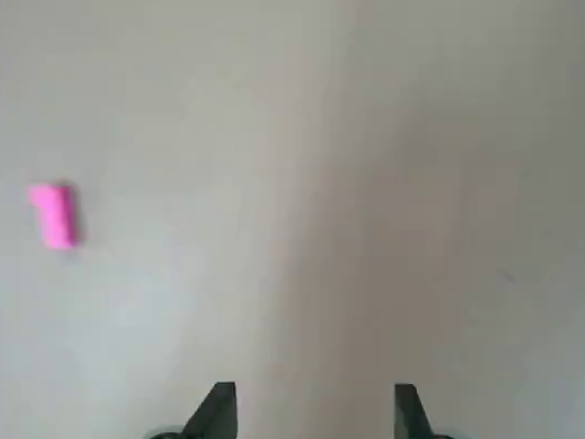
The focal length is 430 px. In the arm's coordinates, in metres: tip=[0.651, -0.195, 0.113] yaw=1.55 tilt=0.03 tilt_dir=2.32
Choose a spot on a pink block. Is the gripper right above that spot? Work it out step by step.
Pink block: at (53, 200)
Spot straight below the gripper: (326, 322)
Error right in the image: about -0.166 m
Error up in the image: about 0.077 m
Image right, in the arm's axes = (cos(yaw), sin(yaw)) = (cos(1.55), sin(1.55)) = (0.021, 1.000)
Image up, in the arm's axes = (-sin(yaw), cos(yaw)) = (-1.000, 0.021)
Move = error right * image right + error up * image up = -0.166 * (0.021, 1.000) + 0.077 * (-1.000, 0.021) = (-0.080, -0.164) m
Goal = tip + move = (0.651, -0.195) + (-0.080, -0.164) = (0.571, -0.359) m
Length of the move = sqrt((-0.080)^2 + (-0.164)^2) = 0.182 m
Lined up (within 0.02 m)? 0.182 >= 0.02, so no
